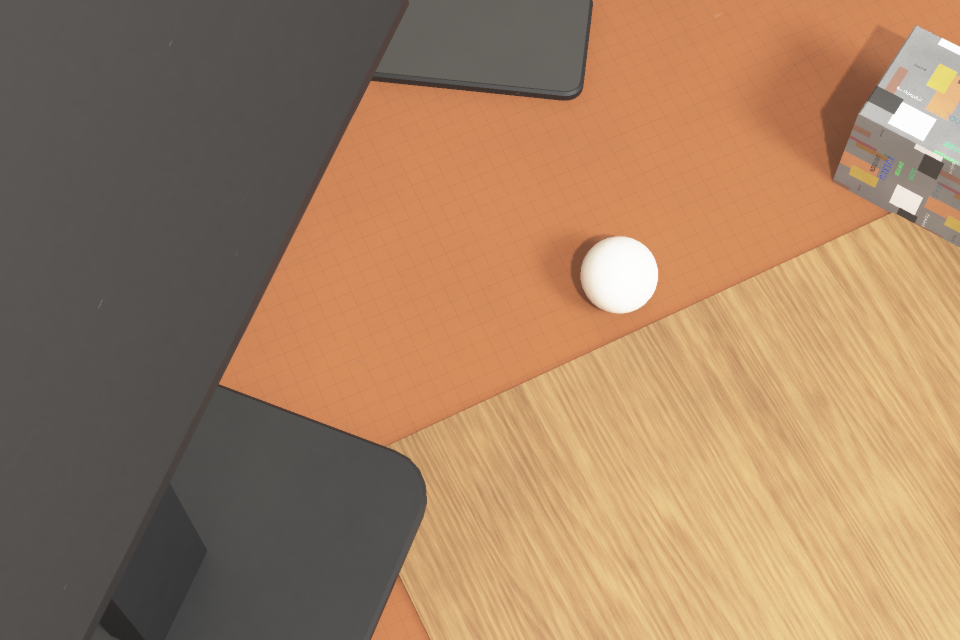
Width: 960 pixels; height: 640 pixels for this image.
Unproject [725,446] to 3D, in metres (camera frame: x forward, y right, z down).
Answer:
(0.824, 0.125, 0.064)

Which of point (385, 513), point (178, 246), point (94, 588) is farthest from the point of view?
point (385, 513)

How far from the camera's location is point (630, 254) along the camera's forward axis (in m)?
0.828

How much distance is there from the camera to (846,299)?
2.815 ft

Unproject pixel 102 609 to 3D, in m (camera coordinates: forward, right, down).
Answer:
(0.642, -0.150, 0.115)

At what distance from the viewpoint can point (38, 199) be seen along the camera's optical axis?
464mm

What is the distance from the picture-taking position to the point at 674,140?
2.961ft

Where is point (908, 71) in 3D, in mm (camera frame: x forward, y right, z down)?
(836, 221, -128)

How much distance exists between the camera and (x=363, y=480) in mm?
807

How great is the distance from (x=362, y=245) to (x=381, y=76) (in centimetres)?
10.4

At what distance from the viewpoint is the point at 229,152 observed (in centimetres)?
60.1

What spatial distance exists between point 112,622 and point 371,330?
209 mm

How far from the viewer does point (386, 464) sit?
31.91 inches

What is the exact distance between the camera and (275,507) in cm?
80.2

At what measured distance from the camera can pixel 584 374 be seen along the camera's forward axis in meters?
0.841

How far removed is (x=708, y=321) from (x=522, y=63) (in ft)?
0.608

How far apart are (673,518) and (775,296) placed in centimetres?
13.7

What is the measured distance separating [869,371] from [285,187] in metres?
0.336

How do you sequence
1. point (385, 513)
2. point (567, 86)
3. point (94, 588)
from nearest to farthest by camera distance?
point (94, 588)
point (385, 513)
point (567, 86)

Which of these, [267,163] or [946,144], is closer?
[267,163]

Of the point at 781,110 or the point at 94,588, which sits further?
the point at 781,110

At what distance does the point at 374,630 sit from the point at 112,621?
0.126 meters

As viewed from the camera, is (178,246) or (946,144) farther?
(946,144)
